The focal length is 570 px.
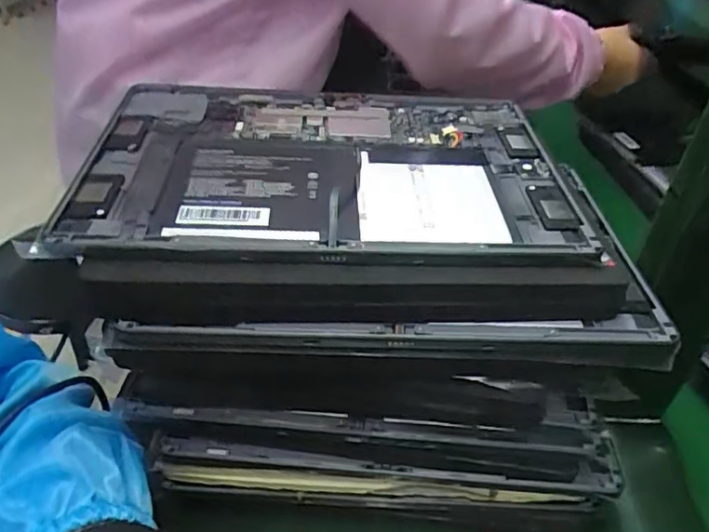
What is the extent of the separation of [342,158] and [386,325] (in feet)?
0.381

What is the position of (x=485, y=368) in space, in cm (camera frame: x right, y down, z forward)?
(6.0, 4.7, 26.0)

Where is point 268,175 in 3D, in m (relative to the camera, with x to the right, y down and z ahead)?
(-0.046, -0.049, 0.305)

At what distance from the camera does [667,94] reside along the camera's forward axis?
81.7 centimetres

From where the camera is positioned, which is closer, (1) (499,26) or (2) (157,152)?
(2) (157,152)

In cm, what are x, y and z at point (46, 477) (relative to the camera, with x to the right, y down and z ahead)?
(-14.4, 9.9, 26.6)

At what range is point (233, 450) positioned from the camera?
321mm

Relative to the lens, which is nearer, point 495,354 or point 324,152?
point 495,354

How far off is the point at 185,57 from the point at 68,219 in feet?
1.515

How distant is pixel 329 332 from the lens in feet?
0.826

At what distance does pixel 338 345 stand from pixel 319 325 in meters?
0.012

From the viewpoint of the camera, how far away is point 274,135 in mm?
349

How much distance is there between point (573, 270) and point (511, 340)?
45 millimetres

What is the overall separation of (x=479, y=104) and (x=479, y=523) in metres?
0.269

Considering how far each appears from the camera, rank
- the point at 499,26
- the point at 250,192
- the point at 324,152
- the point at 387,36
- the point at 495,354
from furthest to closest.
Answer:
the point at 387,36, the point at 499,26, the point at 324,152, the point at 250,192, the point at 495,354

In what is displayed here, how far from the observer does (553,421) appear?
0.942 ft

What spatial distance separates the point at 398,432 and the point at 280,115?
0.681ft

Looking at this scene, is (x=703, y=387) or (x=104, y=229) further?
(x=703, y=387)

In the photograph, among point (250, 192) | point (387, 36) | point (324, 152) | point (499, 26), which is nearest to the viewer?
point (250, 192)

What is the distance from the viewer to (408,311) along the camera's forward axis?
0.256 metres

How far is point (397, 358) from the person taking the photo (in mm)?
252

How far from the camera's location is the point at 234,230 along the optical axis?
0.268m

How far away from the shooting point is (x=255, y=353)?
25.3 cm
